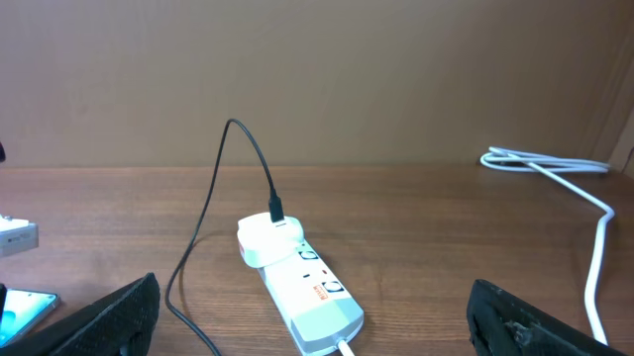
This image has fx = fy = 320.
- Looking down the gripper's axis, how far ahead of the tips is the phone (meters)? Just the number.
= 0.16
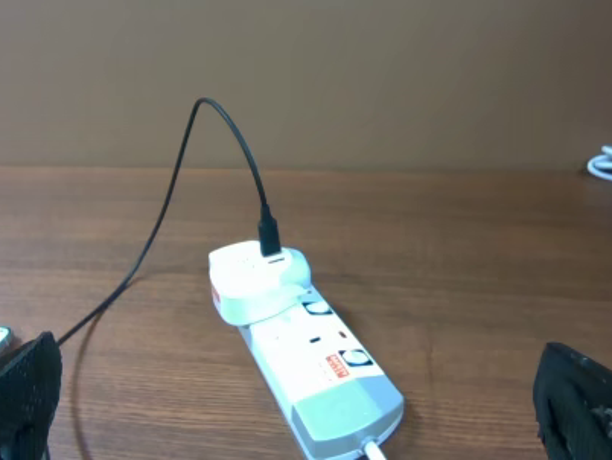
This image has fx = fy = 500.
- Looking down the gripper's axis, how far ahead of the tips is the black connector at pixel (270, 247) (meters)? Just the number.
= 0.23
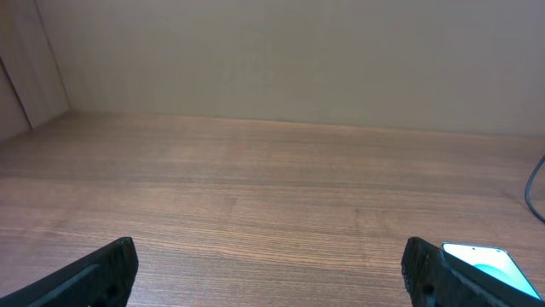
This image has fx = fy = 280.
- Looking down the gripper's axis, how far ahead of the tips is the phone (meters)? Just the number.
= 0.15
